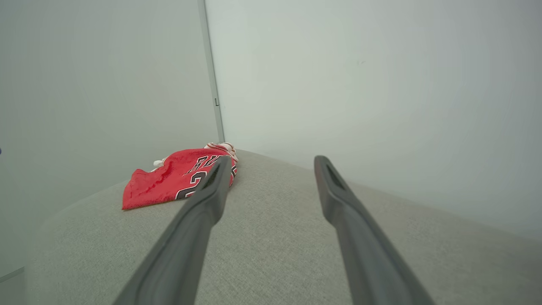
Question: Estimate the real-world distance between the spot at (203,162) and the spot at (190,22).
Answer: Around 635 mm.

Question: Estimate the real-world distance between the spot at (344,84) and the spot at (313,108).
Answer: Around 122 mm.

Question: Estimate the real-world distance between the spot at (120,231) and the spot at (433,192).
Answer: Around 679 mm.

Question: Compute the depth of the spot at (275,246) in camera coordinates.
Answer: Around 281 mm.

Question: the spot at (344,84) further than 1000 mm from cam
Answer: No.

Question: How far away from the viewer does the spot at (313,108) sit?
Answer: Around 660 mm.

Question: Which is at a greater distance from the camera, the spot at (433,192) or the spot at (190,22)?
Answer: The spot at (190,22).

